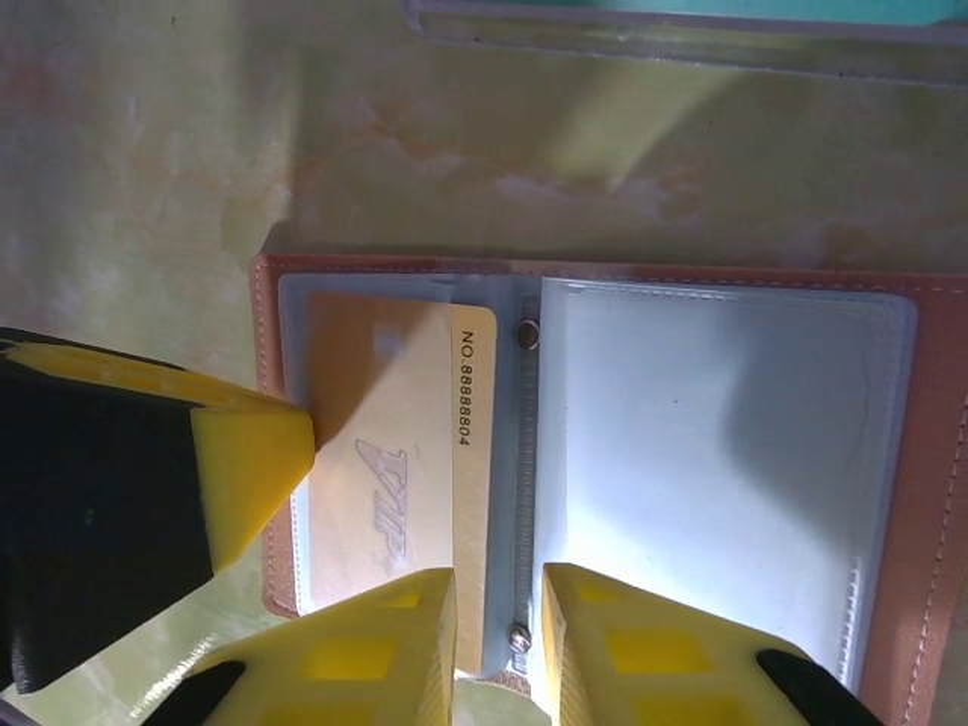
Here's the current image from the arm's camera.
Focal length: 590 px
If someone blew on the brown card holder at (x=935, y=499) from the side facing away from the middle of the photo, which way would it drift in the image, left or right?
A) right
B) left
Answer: B
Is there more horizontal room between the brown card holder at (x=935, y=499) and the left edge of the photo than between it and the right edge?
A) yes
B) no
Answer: A
